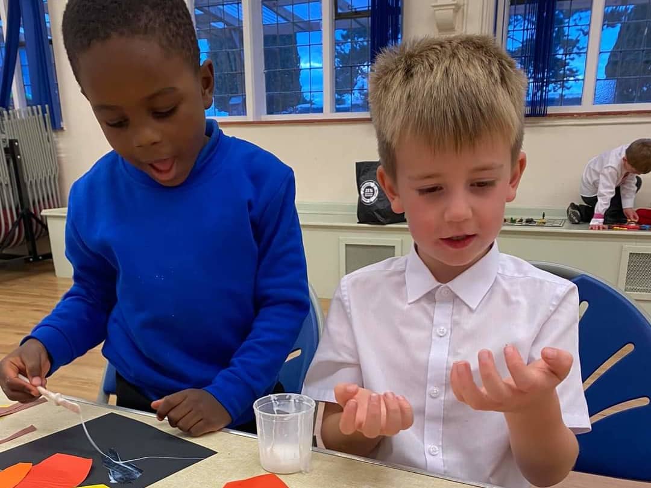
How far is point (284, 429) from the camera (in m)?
0.604
